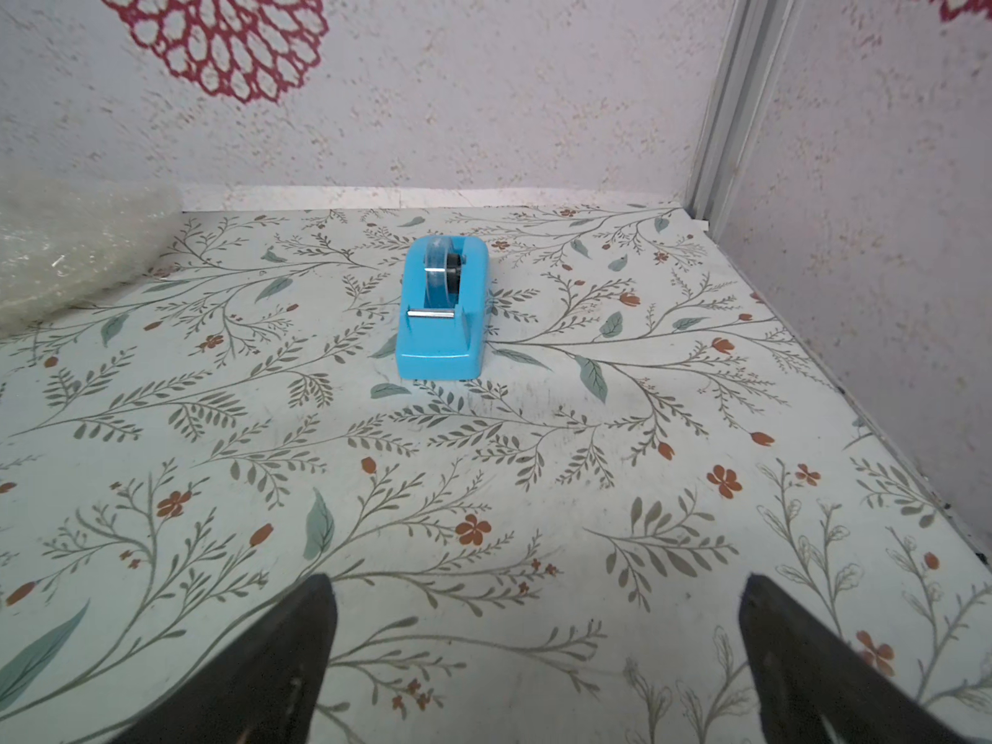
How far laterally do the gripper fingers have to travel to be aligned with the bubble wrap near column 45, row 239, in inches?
12.4 left
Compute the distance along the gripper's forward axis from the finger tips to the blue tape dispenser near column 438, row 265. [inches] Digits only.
7.6
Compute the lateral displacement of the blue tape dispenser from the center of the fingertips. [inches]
2.5 left
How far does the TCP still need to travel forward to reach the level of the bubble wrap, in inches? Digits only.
8.0
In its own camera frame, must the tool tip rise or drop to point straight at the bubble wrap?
up
